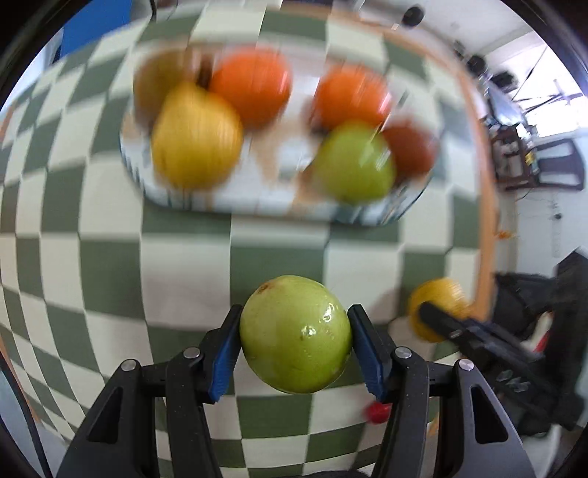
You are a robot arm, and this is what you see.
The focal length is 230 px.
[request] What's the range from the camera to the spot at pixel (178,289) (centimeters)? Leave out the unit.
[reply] 17.3
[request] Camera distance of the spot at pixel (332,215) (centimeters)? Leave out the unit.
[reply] 18.5
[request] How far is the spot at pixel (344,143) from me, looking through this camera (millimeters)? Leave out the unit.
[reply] 143
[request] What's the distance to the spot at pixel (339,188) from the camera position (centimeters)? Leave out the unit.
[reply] 14.8
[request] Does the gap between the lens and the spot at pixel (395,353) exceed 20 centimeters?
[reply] no
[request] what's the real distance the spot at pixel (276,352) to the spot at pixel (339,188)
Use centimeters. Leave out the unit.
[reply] 11.1
